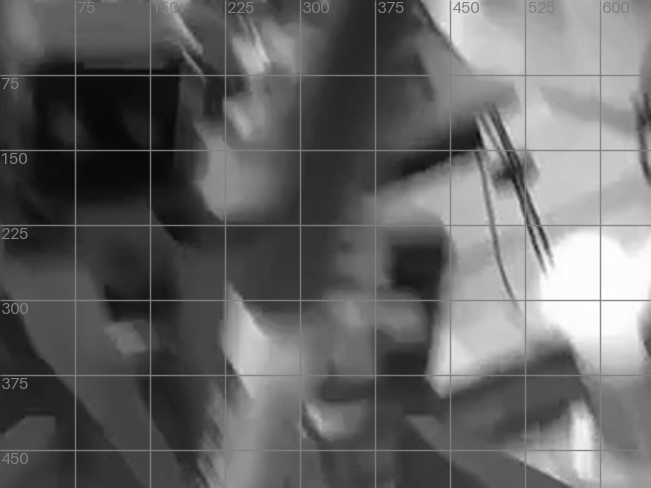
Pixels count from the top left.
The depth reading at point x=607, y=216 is 274.5 cm.
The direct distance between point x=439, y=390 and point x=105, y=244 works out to 50.1 cm.
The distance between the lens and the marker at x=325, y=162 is 8.6 cm.
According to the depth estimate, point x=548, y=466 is 56.4 cm from the camera.
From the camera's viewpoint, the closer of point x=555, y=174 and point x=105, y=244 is point x=105, y=244.
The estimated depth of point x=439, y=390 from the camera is 66.0 cm.
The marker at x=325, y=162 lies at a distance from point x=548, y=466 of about 52.4 cm.
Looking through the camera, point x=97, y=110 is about 19.5 cm away.
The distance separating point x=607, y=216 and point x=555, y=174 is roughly 48.6 cm.
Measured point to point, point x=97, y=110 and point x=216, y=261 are 4.8 cm apart.
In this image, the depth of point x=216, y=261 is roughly 19.5 cm.
